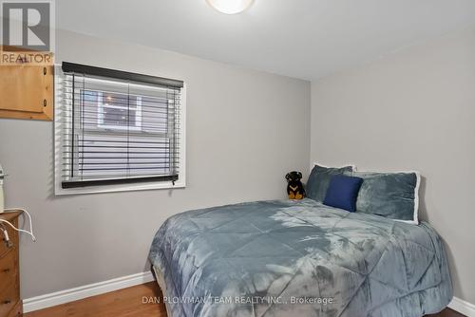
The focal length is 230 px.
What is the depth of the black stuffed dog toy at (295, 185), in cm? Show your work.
Endpoints: (293, 170), (297, 199)
True size ≈ 37.1 cm
Apparent size = √((297 − 293)² + (199 − 170)²) = 29 px
Depth = focal length × true size ÷ apparent size = 230 × 37.1 ÷ 29 = 294.2 cm
